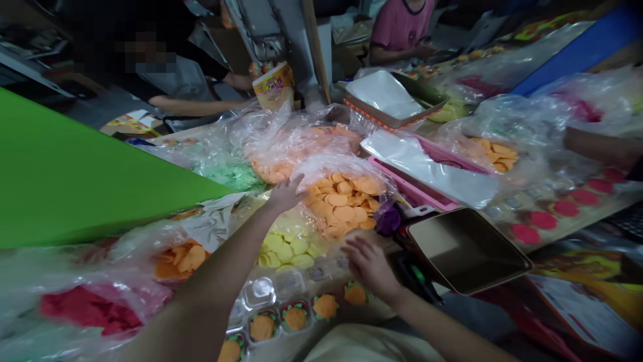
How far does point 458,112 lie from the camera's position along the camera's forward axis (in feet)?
2.443

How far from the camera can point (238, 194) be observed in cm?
46.9

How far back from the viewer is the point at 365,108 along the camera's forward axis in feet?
1.697

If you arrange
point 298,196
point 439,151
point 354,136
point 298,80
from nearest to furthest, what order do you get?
point 298,196, point 439,151, point 354,136, point 298,80

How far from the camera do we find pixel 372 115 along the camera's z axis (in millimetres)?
512

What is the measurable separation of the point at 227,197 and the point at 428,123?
0.928 meters

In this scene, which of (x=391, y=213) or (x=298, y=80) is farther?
(x=298, y=80)

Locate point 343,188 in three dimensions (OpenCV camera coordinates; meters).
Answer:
(0.057, 0.034, 0.484)

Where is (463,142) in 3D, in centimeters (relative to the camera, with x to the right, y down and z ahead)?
(53.0, -19.0, 60.5)

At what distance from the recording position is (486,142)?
0.582 metres

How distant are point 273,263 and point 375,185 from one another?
442 mm

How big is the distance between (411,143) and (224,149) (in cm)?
67.9

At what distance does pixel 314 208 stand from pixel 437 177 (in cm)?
36.8

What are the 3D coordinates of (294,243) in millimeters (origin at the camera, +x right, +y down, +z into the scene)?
(-91, 252, 472)

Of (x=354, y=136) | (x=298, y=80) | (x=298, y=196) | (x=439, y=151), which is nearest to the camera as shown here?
(x=298, y=196)

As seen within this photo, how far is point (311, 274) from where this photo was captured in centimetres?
47.3

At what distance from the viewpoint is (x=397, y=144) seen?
0.506 metres

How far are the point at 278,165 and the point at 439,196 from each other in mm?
527

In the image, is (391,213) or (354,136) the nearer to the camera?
(391,213)

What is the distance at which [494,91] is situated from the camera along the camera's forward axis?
2.116ft

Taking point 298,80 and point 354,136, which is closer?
point 354,136

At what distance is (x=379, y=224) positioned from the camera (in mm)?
502

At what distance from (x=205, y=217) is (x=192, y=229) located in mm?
43
